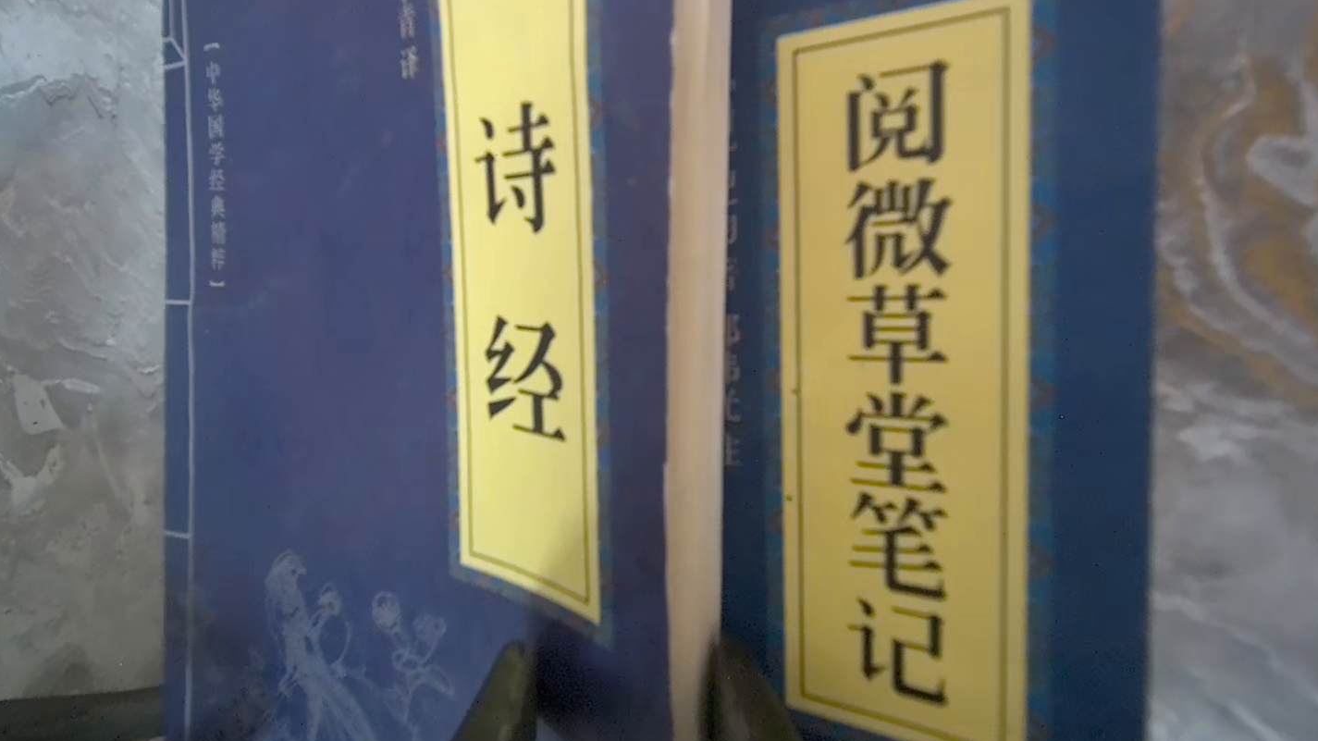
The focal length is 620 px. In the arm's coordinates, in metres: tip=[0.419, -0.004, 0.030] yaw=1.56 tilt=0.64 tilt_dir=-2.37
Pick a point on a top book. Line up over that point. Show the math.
Top book: at (350, 351)
Going straight down, the gripper lands at: (633, 679)
Offset right in the picture ≈ -0.060 m
Offset up in the picture ≈ 0.044 m
Picture right, in the arm's axes = (cos(yaw), sin(yaw)) = (cos(1.56), sin(1.56)) = (0.011, 1.000)
Picture up, in the arm's axes = (-sin(yaw), cos(yaw)) = (-1.000, 0.011)
Move = offset right × picture right + offset up × picture up = -0.060 × (0.011, 1.000) + 0.044 × (-1.000, 0.011) = (-0.045, -0.060) m
Goal = tip + move = (0.419, -0.004) + (-0.045, -0.060) = (0.374, -0.064) m
Length of the move = √((-0.045)² + (-0.060)²) = 0.075 m
Lined up already (within 0.02 m)? 0.075 ≥ 0.02, so no
